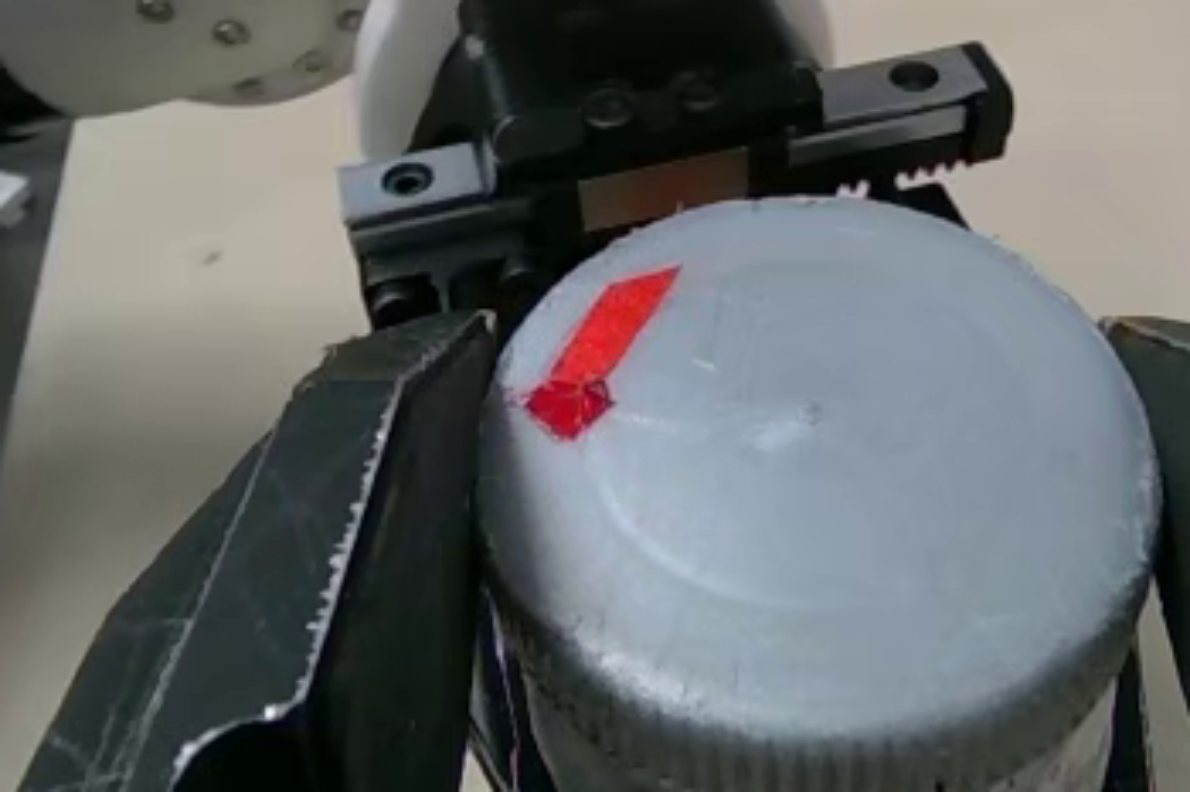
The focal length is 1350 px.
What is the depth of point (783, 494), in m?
0.086
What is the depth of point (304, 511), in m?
0.069
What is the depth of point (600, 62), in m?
0.148
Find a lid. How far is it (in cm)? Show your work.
Position in the image: (807, 491)
Opposite edges: (481, 509), (1157, 509)
Size in pixels = 1157 − 481 = 676 px
Actual size ≈ 4.4 cm
Depth = focal length × actual size ÷ size in pixels = 1350 × 4.4 ÷ 676 = 8.8 cm
